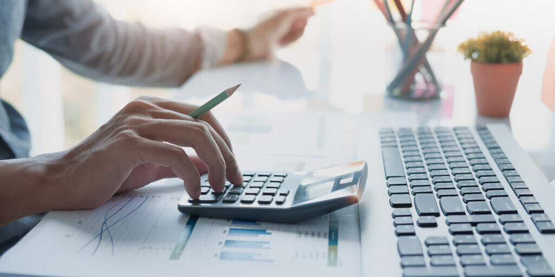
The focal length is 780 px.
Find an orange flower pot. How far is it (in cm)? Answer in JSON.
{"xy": [495, 87], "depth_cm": 91.0}
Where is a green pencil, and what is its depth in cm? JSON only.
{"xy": [213, 102], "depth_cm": 69.0}
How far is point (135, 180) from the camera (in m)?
0.699
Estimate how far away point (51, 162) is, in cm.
67.7
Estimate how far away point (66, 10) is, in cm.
105.3
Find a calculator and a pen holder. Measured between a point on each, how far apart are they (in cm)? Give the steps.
Calculator: pixel (281, 193), depth ≈ 64.4 cm
Pen holder: pixel (414, 63), depth ≈ 96.9 cm
Gap across the image ≈ 21.7 cm
Depth gap = 96.9 − 64.4 = 32.5 cm
Distance = √(gap across the image² + depth gap²) = √(21.7² + 32.5²) = 39.1 cm
